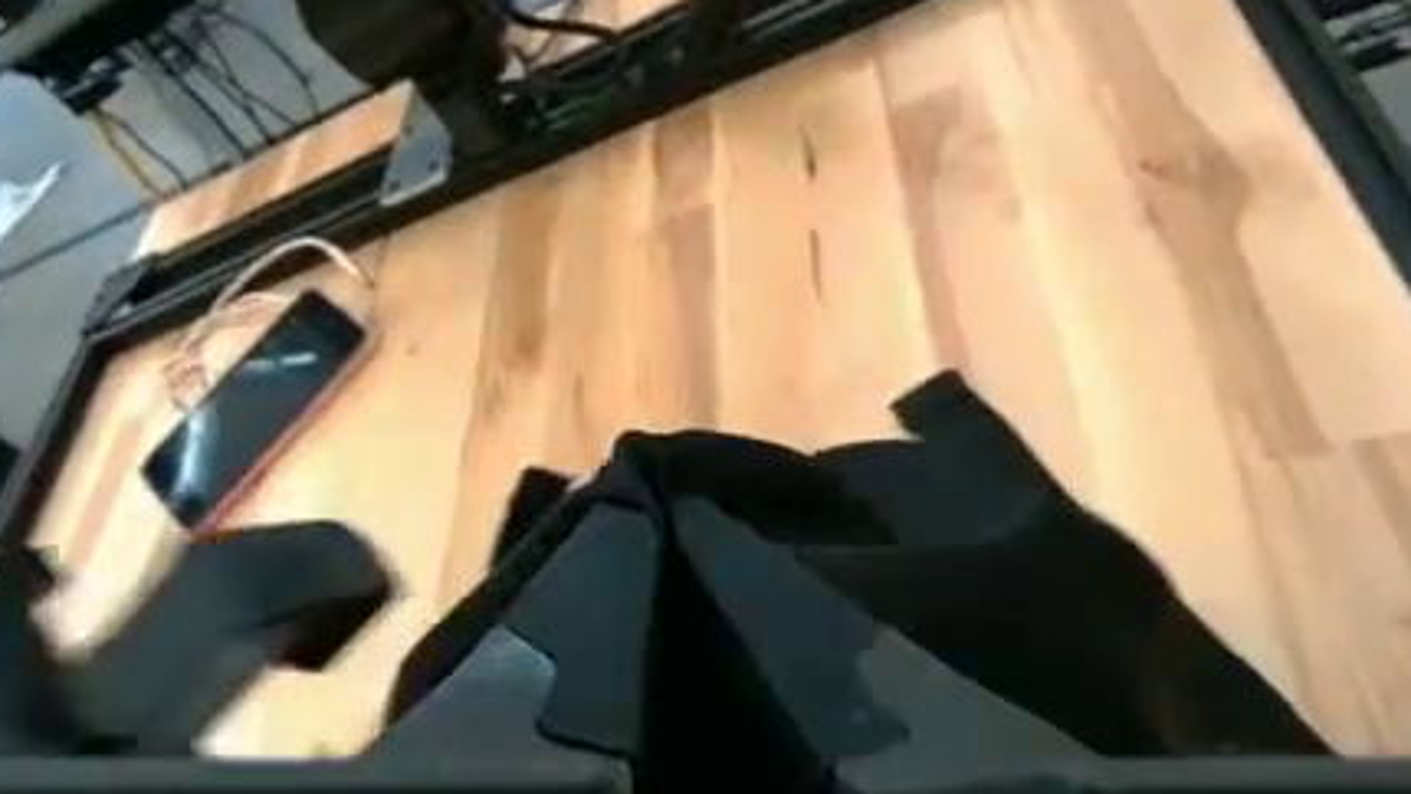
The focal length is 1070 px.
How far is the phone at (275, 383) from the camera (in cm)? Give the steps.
Actual span ≈ 14.8 cm
Edge pixels: (168, 507), (340, 309)
Span in the image = √((340 − 168)² + (507 − 309)²) = 262 px
Depth = focal length × actual span / span in the image = 1070 × 14.8 / 262 = 60.4 cm
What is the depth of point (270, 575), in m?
0.18
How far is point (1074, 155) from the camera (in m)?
0.43
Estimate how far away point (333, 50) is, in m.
0.56
